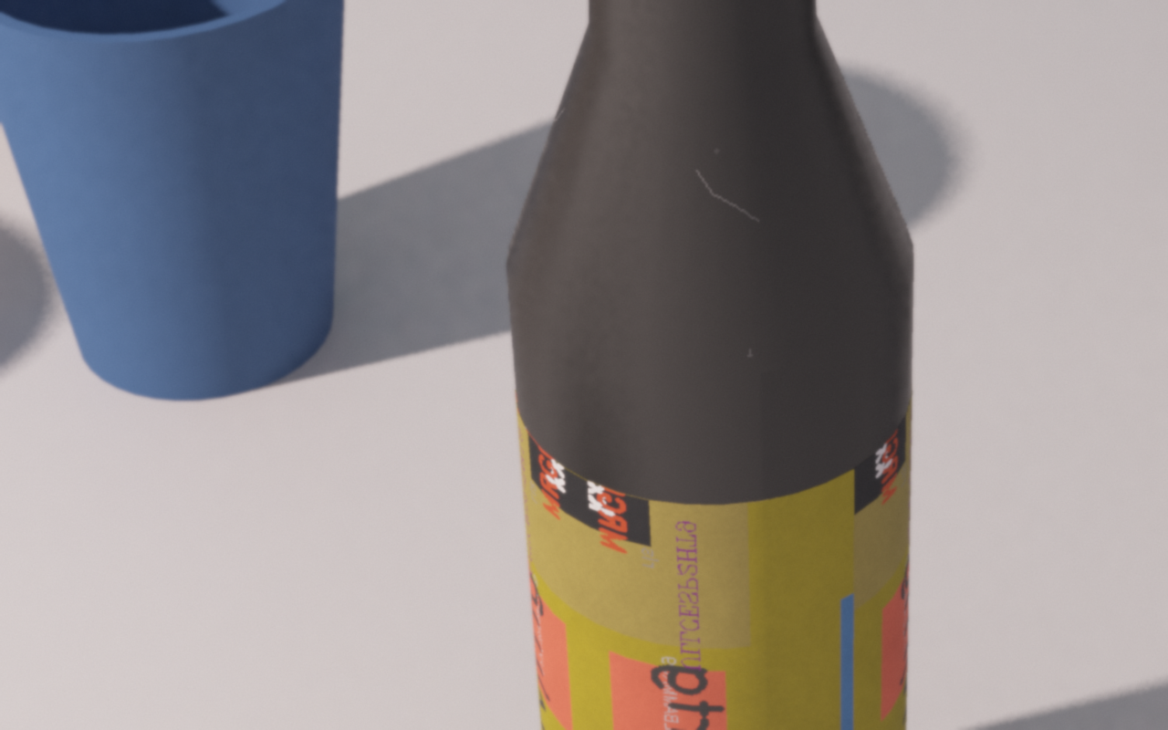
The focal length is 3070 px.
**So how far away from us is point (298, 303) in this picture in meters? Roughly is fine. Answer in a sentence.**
I'd say 0.66 m.

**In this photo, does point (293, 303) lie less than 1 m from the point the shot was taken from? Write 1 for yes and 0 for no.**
1

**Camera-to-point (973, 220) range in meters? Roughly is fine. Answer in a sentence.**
It's 0.70 m away.

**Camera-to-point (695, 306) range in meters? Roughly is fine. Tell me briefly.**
Looks like 0.42 m.

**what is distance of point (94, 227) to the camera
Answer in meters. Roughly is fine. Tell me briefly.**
Maybe 0.63 m.

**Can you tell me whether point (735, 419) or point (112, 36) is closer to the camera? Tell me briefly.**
point (735, 419)

